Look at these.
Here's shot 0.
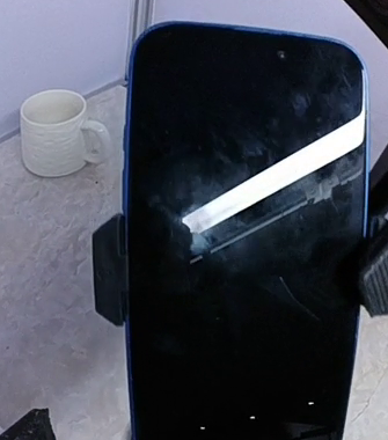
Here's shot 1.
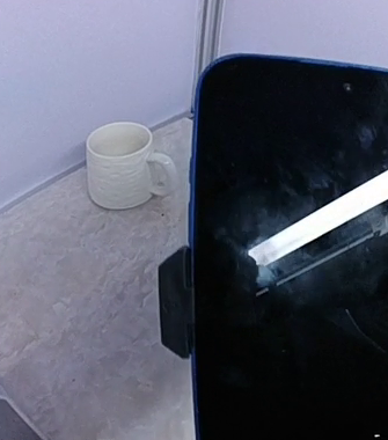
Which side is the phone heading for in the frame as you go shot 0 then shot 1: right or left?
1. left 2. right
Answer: 2.
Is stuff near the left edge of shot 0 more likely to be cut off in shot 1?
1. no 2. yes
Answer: 1.
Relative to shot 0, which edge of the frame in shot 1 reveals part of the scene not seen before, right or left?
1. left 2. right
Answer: 1.
